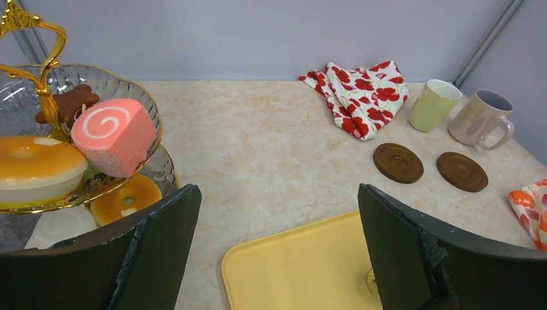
**Question:** Sideways bump of the tart with the gripper: leading edge is right or left, camera view?
**Answer:** left

**Question:** If this photo were flipped left to right, which half would the roll appear in, right or left?
**Answer:** right

